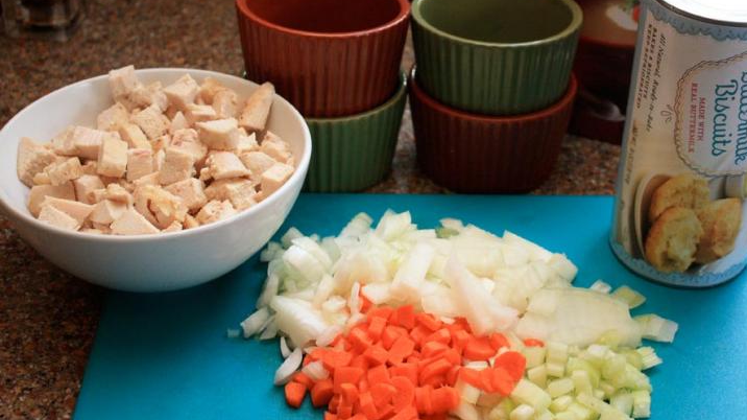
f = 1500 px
The distance from the camera to the green ribbed ramekin seen at (495, 45) is 809 mm.
Relative to the camera, the biscuit dough can sits at a depth of 740 mm.
Measured along its longest side, the larger of the pile of diced chicken and the diced chicken cube seen at (70, 208) is the pile of diced chicken.
The diced chicken cube seen at (70, 208) is at a depth of 729 mm.
